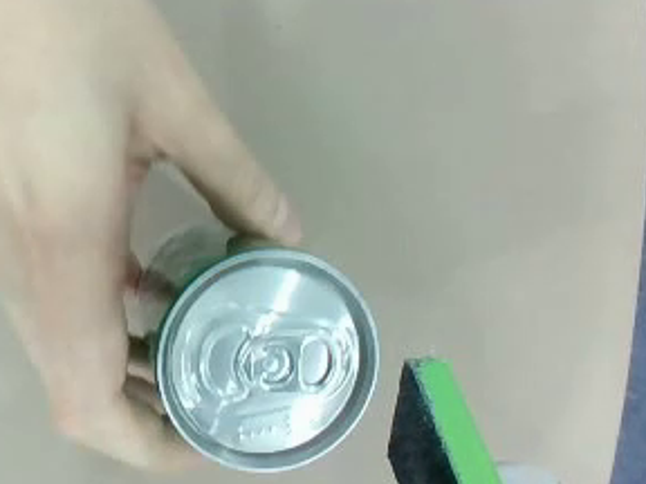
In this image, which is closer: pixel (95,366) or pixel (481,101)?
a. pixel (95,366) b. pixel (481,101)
a.
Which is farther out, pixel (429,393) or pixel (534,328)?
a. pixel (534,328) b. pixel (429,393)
a.
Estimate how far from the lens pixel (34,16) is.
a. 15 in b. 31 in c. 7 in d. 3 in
c.
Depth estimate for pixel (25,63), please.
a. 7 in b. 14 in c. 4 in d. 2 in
a.
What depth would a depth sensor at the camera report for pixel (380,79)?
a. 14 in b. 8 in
a.
